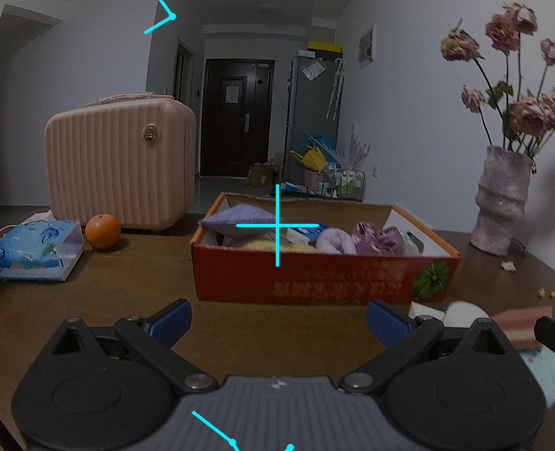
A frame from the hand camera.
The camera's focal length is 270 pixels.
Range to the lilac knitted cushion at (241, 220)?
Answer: Approximately 31.7 centimeters
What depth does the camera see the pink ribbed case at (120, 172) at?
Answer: Approximately 41.4 centimeters
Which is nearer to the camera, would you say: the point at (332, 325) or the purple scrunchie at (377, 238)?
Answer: The point at (332, 325)
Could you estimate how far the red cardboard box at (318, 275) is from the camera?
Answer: Approximately 29.1 centimeters
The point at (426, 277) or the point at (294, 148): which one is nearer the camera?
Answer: The point at (426, 277)
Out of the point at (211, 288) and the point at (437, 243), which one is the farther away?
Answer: The point at (437, 243)
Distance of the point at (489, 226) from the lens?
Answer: Approximately 49.1 centimeters
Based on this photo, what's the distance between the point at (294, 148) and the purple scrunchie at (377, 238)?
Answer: Approximately 263.7 centimeters
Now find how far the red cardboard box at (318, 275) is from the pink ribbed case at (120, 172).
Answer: Approximately 37.0 centimeters
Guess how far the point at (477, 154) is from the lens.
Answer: Approximately 80.4 centimeters
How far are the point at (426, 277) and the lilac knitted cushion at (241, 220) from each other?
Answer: Approximately 23.8 centimeters
